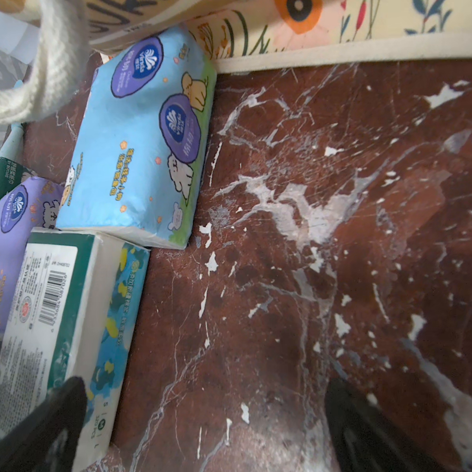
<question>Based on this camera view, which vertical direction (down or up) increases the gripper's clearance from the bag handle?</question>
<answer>down</answer>
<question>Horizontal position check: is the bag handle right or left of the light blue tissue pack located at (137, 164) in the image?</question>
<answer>left</answer>
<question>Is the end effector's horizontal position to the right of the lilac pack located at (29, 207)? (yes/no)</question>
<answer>Yes</answer>
